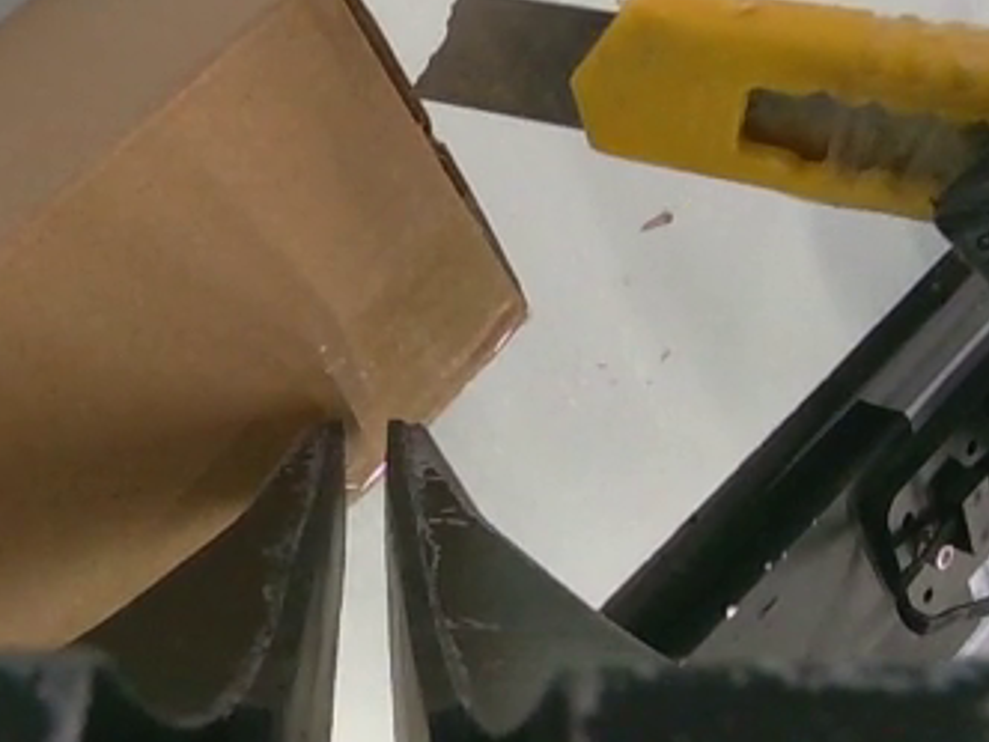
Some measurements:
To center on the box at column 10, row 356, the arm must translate left.
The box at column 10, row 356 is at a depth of 127 mm.
